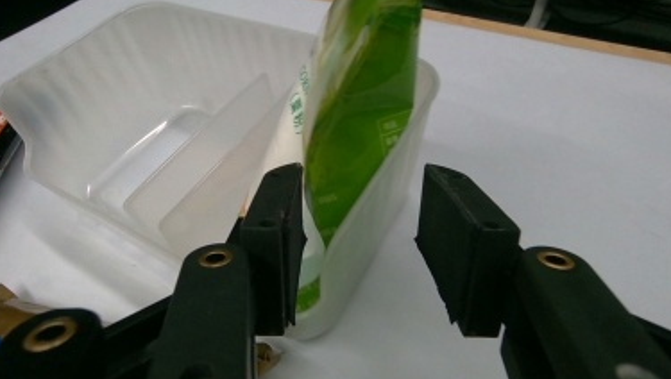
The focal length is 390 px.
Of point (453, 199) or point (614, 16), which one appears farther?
point (614, 16)

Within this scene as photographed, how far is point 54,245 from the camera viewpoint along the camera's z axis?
262 mm

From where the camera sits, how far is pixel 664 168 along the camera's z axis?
0.847 feet

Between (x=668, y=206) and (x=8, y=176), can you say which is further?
(x=8, y=176)

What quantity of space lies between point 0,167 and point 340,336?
289 mm

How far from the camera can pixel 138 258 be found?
0.818 feet

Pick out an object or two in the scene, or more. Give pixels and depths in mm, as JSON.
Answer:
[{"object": "green pouch", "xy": [356, 120], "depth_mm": 160}]

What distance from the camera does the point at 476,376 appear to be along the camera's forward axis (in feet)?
0.63

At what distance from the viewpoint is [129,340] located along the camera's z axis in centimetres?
6.5

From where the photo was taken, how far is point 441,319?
0.21 m

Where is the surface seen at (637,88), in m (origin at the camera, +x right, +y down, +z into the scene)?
(0.239, -0.080, 0.308)

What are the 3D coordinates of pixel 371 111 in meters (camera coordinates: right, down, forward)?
(0.015, -0.033, 0.162)

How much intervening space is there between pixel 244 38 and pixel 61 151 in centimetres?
14.9

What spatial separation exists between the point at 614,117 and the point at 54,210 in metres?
0.42

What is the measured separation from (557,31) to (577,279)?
1.81 m

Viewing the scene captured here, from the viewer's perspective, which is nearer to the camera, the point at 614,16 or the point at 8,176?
the point at 8,176

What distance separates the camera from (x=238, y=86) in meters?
0.29

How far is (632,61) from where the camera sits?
0.33 metres
